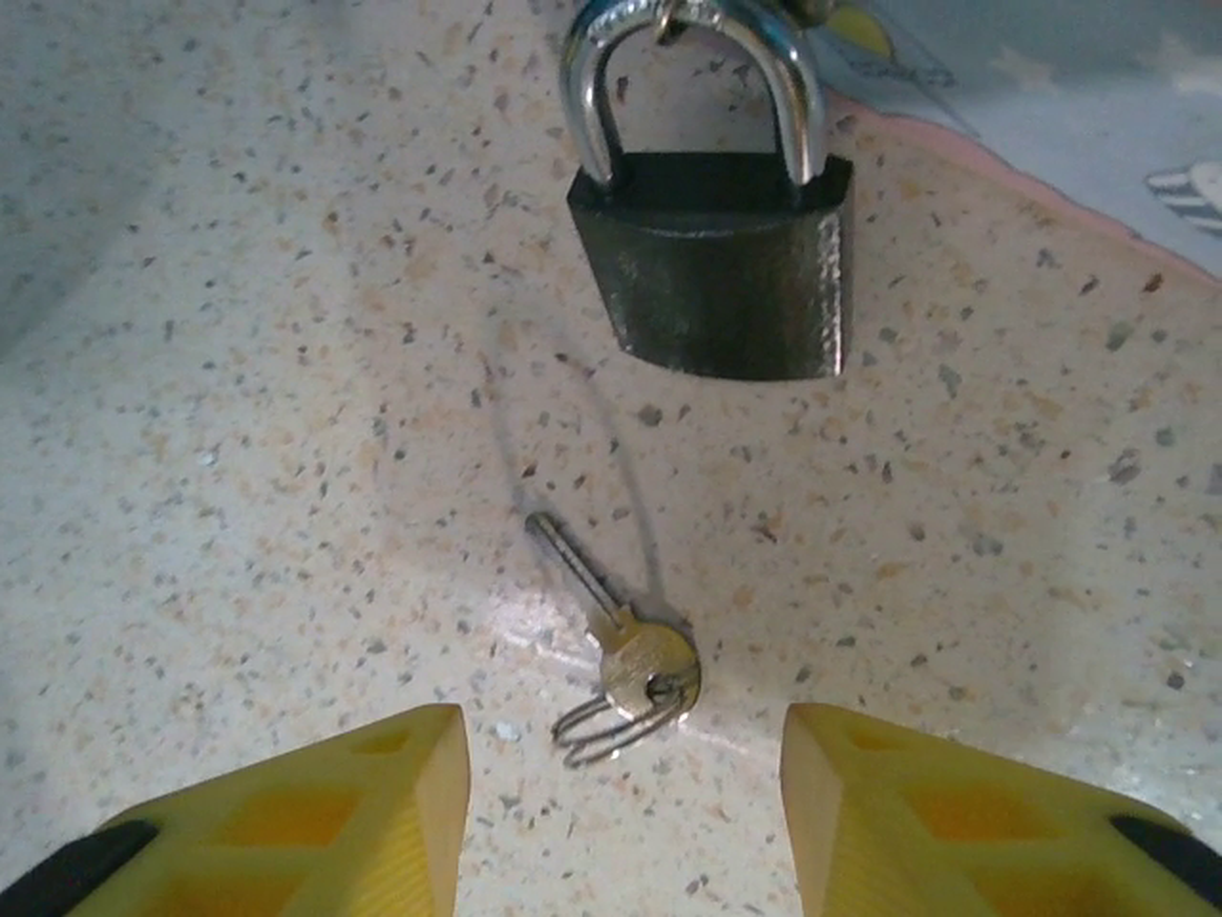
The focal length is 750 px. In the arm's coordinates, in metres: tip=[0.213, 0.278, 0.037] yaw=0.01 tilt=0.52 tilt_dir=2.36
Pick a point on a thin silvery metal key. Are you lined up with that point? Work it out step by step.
Thin silvery metal key: pixel (640, 669)
Where the gripper would land: (688, 670)
Error right in the picture ≈ -0.008 m
Error up in the picture ≈ -0.001 m
Picture right, in the arm's axes = (cos(yaw), sin(yaw)) = (cos(0.01), sin(0.01)) = (1.000, 0.010)
Picture up, in the arm's axes = (-sin(yaw), cos(yaw)) = (-0.010, 1.000)
Move = error right × picture right + error up × picture up = -0.008 × (1.000, 0.010) + (-0.001) × (-0.010, 1.000) = (-0.008, -0.001) m
Goal = tip + move = (0.213, 0.278) + (-0.008, -0.001) = (0.205, 0.277) m
Distance to move = √((-0.008)² + (-0.001)²) = 0.008 m
Lined up (within 0.02 m)? 0.008 < 0.02, so yes
